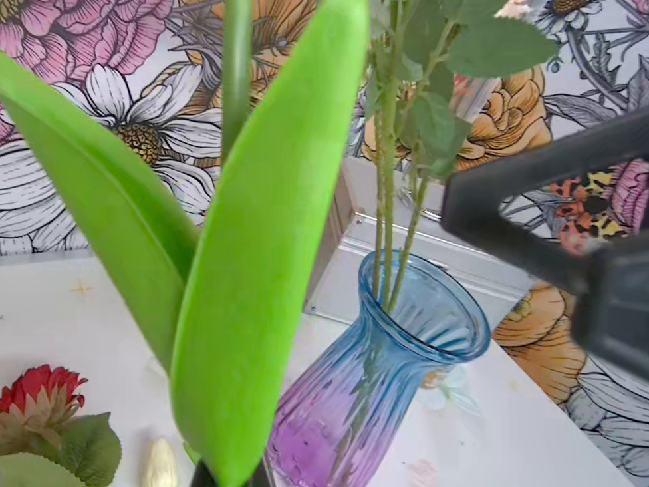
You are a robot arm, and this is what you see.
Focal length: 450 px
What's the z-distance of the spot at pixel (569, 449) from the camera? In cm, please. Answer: 66 centimeters
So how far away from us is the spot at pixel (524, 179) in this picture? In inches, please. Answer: 6 inches
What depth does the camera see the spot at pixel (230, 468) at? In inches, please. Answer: 3 inches
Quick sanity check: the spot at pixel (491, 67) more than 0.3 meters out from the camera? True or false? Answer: false
